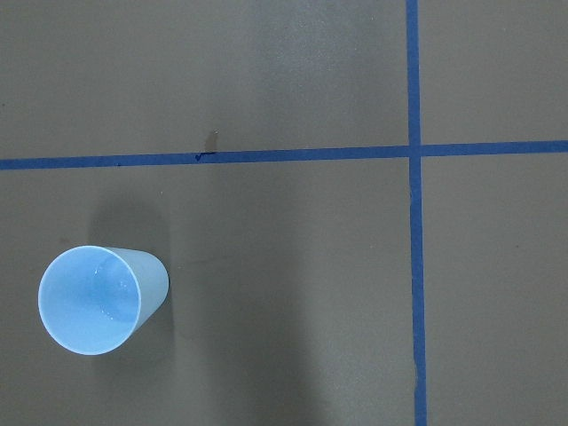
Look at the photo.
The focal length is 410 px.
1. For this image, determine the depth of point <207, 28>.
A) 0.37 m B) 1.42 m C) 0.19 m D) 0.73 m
A) 0.37 m
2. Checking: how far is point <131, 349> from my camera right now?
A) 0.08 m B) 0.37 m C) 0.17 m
B) 0.37 m
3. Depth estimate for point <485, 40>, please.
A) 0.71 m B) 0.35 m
B) 0.35 m
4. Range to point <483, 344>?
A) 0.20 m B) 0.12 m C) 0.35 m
C) 0.35 m
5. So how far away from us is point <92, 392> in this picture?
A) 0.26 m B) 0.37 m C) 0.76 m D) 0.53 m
B) 0.37 m
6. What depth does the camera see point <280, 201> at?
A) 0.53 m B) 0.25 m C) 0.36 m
C) 0.36 m
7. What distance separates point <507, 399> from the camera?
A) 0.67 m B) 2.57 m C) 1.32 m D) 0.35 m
D) 0.35 m
